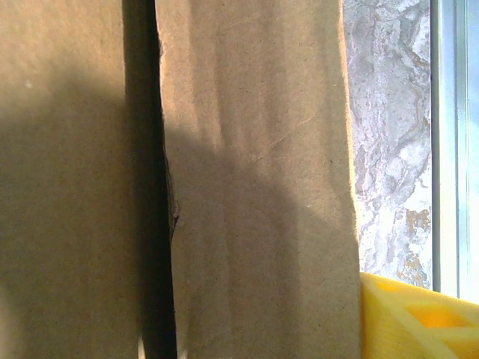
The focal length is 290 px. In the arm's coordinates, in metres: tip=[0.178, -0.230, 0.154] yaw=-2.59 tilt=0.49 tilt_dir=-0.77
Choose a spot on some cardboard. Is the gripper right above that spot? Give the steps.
Cardboard: at (258, 126)
Spot straight below the gripper: (247, 290)
Gap right in the picture ~ 0.007 m
Gap up in the picture ~ 0.045 m
Picture right, in the arm's axes = (cos(yaw), sin(yaw)) = (cos(-2.59), sin(-2.59)) = (-0.852, -0.524)
Picture up, in the arm's axes = (-sin(yaw), cos(yaw)) = (0.524, -0.852)
Move = gap right * picture right + gap up * picture up = 0.007 * (-0.852, -0.524) + 0.045 * (0.524, -0.852) = (0.018, -0.042) m
Goal = tip + move = (0.178, -0.230) + (0.018, -0.042) = (0.196, -0.272) m
Distance to move = sqrt(0.018**2 + (-0.042)**2) = 0.046 m
Lined up (within 0.02 m)? 0.046 >= 0.02, so no
